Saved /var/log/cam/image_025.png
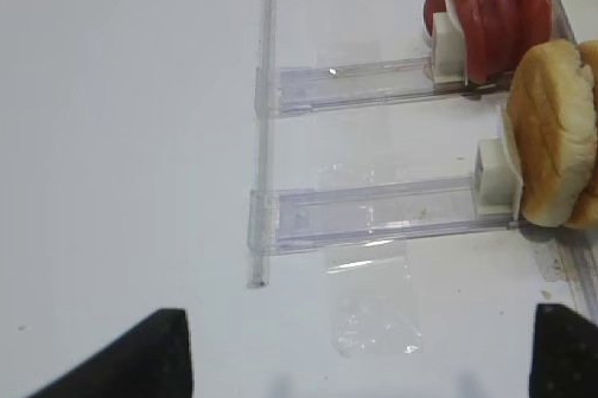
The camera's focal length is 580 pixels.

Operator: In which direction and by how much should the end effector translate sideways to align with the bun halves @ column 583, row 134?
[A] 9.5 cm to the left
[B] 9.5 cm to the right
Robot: B
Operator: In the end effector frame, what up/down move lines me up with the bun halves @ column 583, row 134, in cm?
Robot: 1.2 cm up
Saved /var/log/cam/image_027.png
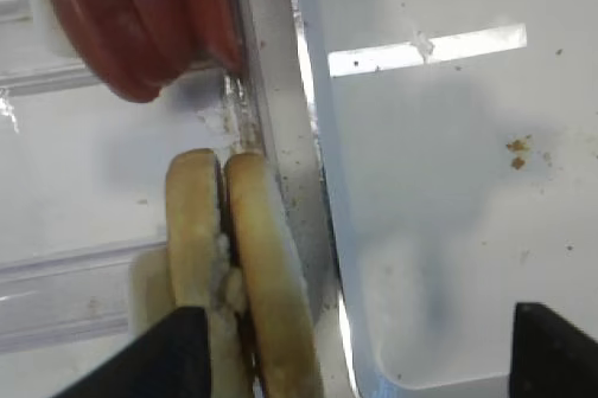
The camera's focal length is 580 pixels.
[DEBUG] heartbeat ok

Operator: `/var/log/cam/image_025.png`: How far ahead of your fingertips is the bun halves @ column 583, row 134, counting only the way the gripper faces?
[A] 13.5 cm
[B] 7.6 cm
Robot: A
